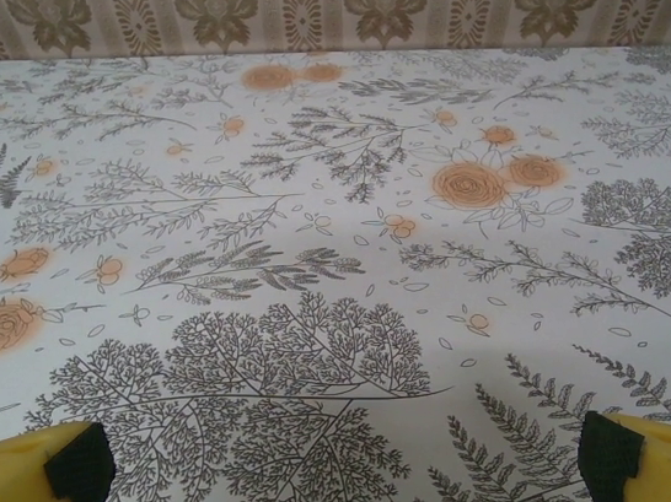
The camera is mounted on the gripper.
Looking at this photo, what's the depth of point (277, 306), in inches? 8.5 in from the camera.
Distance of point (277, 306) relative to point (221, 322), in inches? Best guess: 1.0 in.
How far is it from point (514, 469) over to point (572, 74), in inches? Just about 11.9 in.
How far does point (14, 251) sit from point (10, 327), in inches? I'd say 2.0 in.
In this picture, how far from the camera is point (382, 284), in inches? It's about 8.8 in away.
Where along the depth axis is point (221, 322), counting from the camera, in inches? About 8.3 in.
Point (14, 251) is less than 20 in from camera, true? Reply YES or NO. YES.
